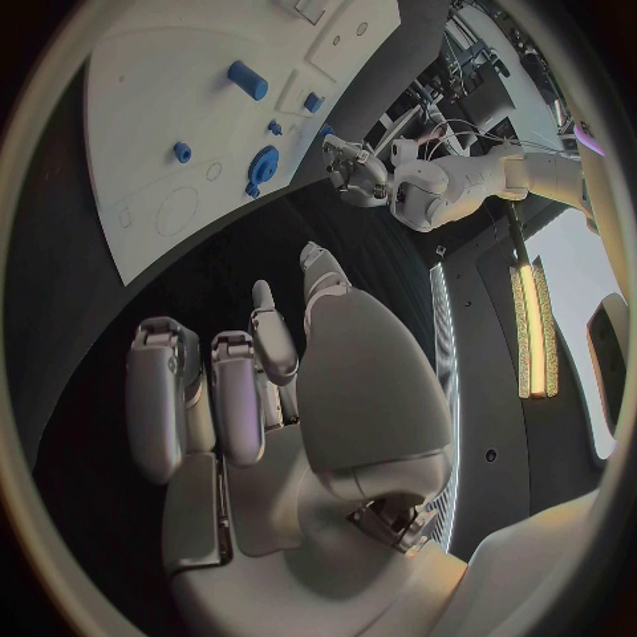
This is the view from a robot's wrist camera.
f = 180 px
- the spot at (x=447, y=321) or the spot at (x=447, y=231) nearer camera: the spot at (x=447, y=321)
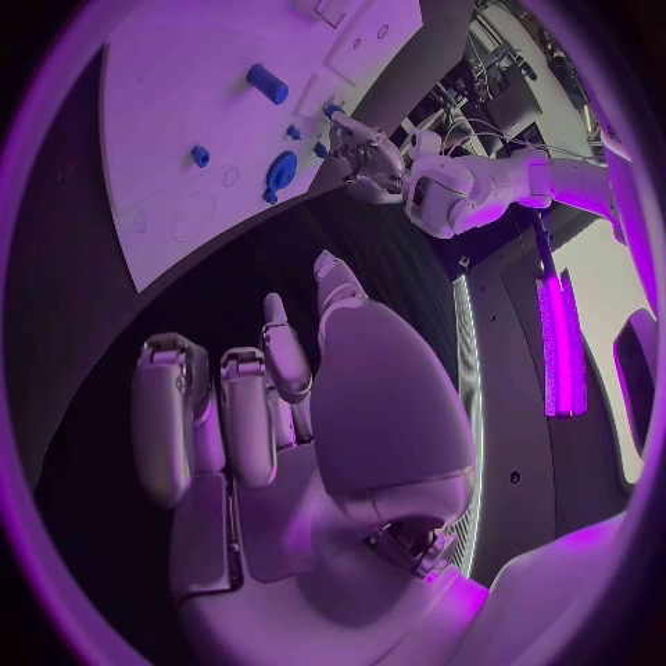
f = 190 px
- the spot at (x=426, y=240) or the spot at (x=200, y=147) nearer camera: the spot at (x=200, y=147)
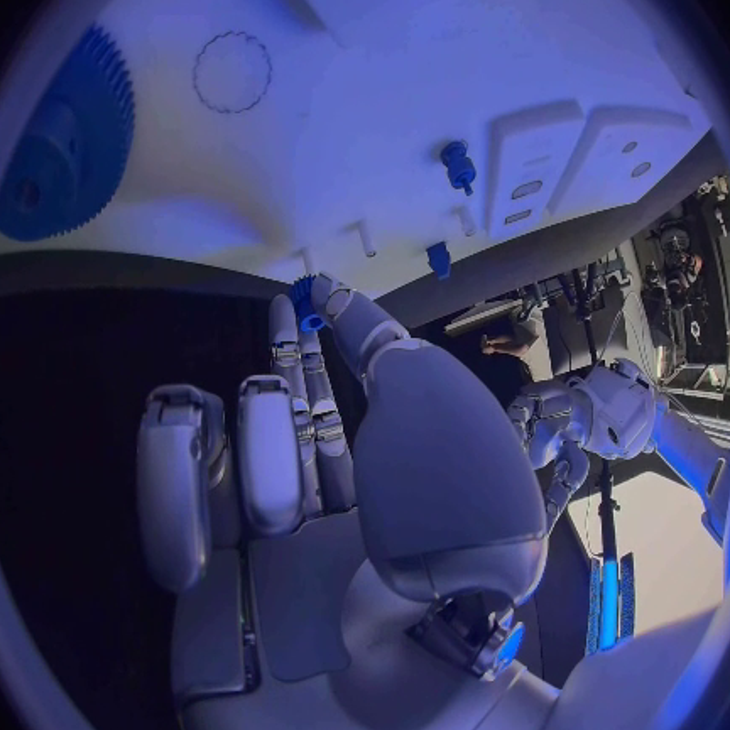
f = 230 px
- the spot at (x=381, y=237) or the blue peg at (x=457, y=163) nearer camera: the blue peg at (x=457, y=163)
